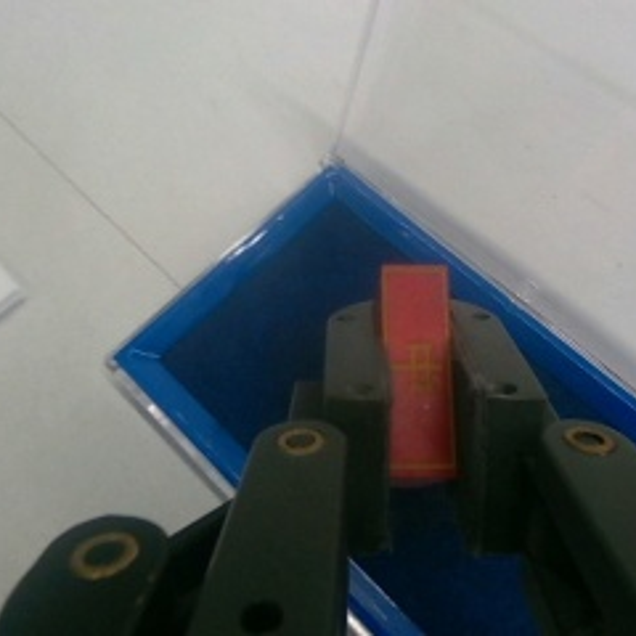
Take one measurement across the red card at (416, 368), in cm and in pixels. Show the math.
Physical size ≈ 3.5 cm
Edge pixels: (414, 265), (420, 482)
Apparent size = √((420 - 414)² + (482 - 265)²) = 217 px
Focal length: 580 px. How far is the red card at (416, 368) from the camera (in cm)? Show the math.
Distance = focal length · physical size / apparent size = 580 · 3.5 / 217 = 9.4 cm
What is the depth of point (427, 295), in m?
0.095
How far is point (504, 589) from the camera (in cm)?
12.7
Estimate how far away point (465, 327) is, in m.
0.094
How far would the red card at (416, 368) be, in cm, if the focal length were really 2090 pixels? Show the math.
Distance = focal length · physical size / apparent size = 2090 · 3.5 / 217 = 33.7 cm
